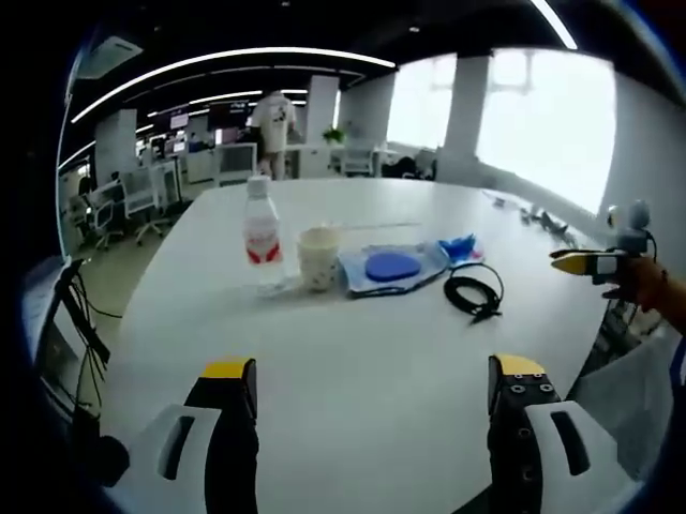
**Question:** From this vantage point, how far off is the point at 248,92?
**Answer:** 3.704 m

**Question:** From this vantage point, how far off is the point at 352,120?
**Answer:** 5.142 m

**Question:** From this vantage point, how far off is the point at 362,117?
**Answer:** 4.645 m

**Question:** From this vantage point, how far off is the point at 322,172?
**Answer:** 3.046 m

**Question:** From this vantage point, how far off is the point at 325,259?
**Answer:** 0.322 m

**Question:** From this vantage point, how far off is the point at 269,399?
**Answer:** 0.194 m

